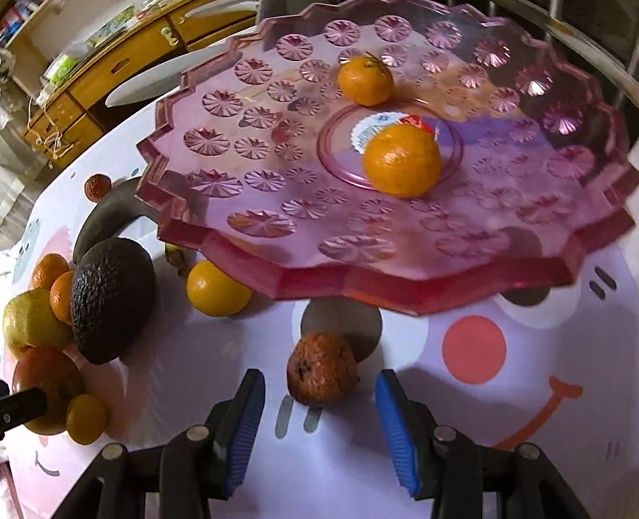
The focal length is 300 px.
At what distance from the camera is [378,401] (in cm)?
10.5

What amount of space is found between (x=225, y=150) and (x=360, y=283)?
133 mm

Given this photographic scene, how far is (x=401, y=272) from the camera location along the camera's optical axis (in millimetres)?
74

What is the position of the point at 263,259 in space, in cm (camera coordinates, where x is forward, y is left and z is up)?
(8.1, 1.5, 0.0)

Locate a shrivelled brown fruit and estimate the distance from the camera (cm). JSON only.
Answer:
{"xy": [322, 376], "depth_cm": 10.7}

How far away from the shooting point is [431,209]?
140mm

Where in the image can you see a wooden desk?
(123, 66)

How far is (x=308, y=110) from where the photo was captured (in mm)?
207

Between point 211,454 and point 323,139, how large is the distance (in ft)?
0.635

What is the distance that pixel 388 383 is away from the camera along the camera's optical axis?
100 mm

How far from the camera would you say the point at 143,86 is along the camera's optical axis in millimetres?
344

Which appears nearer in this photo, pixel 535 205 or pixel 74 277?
pixel 535 205

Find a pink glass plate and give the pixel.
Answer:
[415, 285]

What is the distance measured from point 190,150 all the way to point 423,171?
12.4 cm

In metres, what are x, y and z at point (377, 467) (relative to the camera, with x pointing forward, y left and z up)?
(0.107, -0.027, -0.092)

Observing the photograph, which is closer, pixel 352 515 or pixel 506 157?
pixel 352 515

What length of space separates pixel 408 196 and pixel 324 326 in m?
0.078

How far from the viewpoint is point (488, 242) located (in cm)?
8.6

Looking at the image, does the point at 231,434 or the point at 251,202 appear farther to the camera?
the point at 251,202

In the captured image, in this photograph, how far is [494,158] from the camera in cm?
15.1
